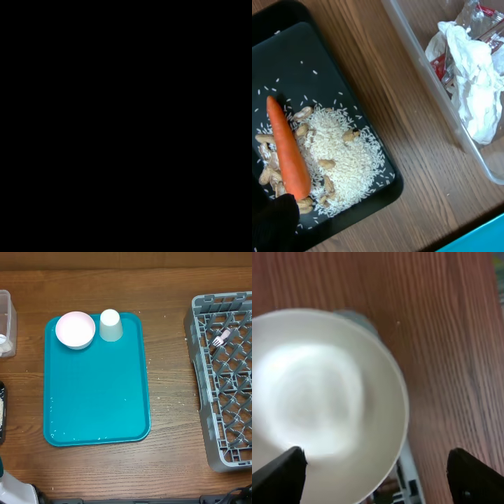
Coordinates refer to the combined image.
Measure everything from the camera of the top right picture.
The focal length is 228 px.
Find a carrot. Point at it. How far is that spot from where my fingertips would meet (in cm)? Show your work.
Where the fingertips would meet: at (405, 207), depth: about 9.5 cm
Carrot: at (287, 151), depth: about 28.2 cm
Ahead = object depth - fingertip depth = 28.2 - 9.5 = 18.7 cm
Right of the fingertips: about -14.9 cm
Down from the fingertips: about -0.3 cm
Distance = sqrt(ahead^2 + right^2 + down^2) = sqrt(18.7^2 + (-14.9)^2 + (-0.3)^2) = 23.9 cm
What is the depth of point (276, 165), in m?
0.293
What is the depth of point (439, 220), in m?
0.327
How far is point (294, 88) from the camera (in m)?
0.298
